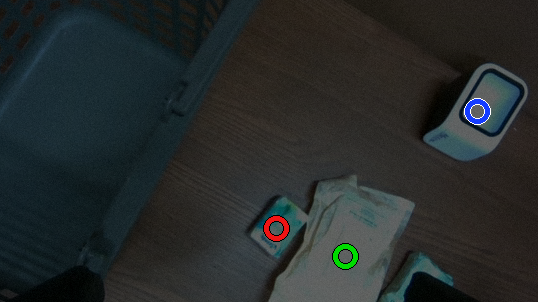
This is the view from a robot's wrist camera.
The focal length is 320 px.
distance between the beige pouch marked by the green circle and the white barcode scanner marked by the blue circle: 28.6 centimetres
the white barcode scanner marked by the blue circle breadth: 8.7 centimetres
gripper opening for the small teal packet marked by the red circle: 7.4 centimetres
